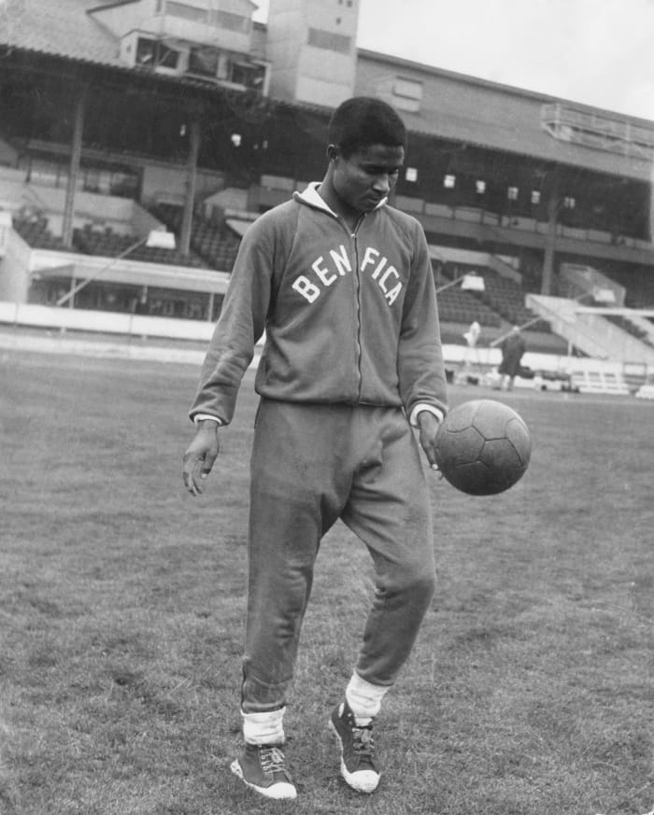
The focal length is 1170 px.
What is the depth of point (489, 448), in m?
3.477
